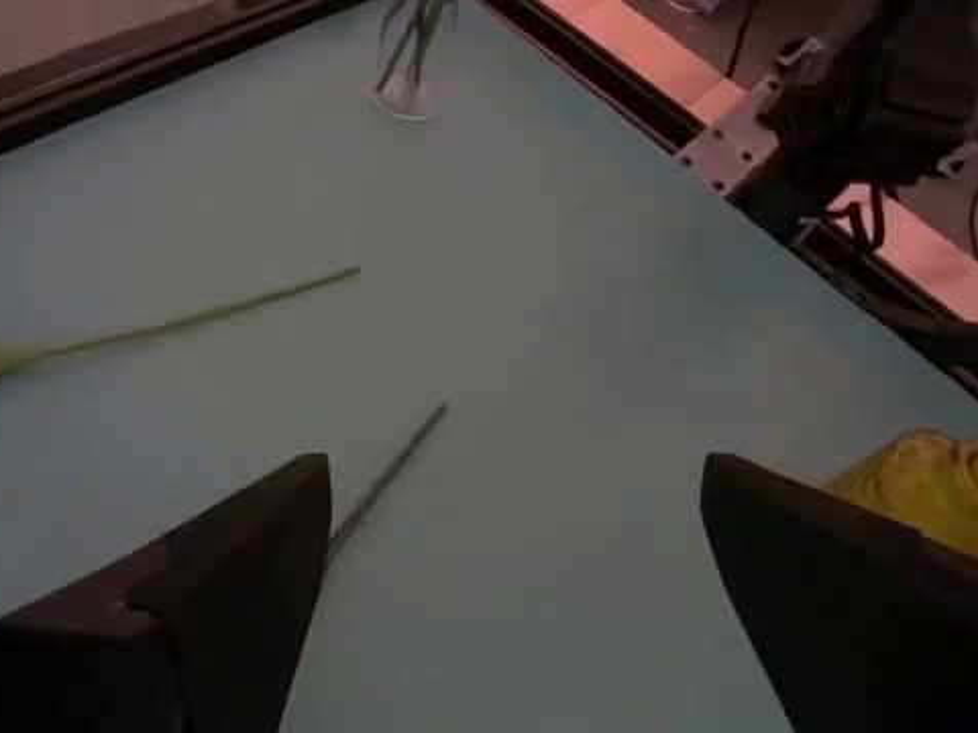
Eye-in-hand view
[request] Along the approach direction, how far must the gripper still advance to reach the yellow jar, in inches? Use a full sentence.
[reply] Along where the gripper points, the separation between its tips and the yellow jar is 8.0 inches.
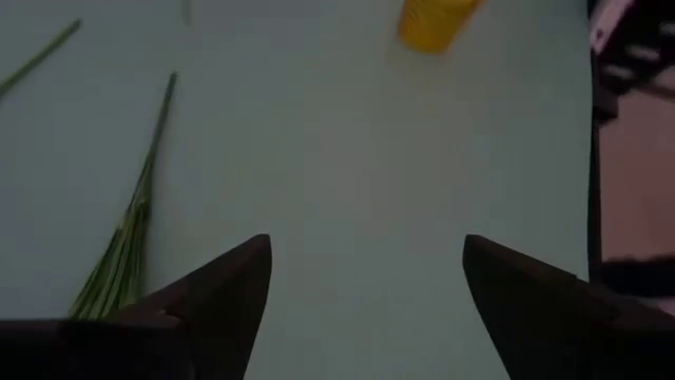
[request] Along the approach direction, how far must the gripper still advance to reach the yellow jar, in inches? Use a full sentence.
[reply] Along where the gripper points, the separation between its tips and the yellow jar is 10.6 inches.
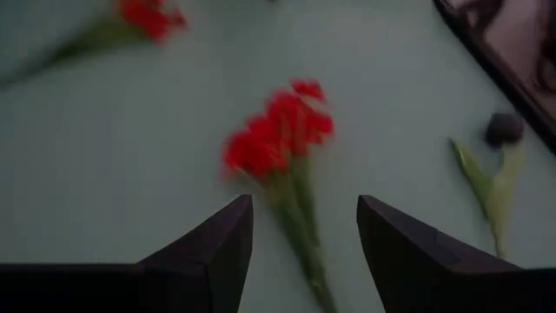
[request] Along the approach direction, how far must the gripper still advance to reach the dark tulip, in inches? Use a full sentence.
[reply] Along where the gripper points, the separation between its tips and the dark tulip is 8.2 inches.
